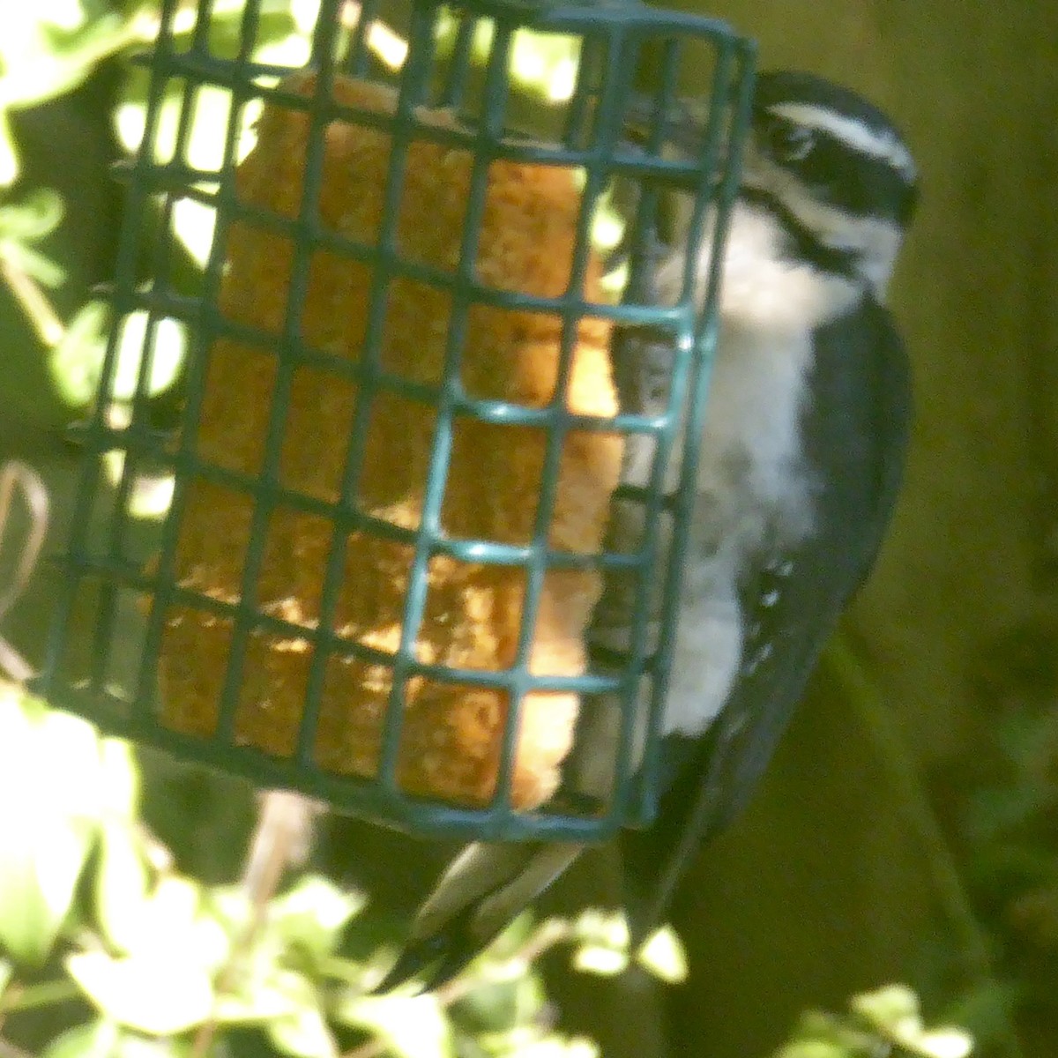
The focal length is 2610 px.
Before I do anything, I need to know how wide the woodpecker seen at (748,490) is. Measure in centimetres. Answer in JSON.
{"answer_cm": 4.6}
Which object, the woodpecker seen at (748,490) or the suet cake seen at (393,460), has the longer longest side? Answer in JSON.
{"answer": "woodpecker"}
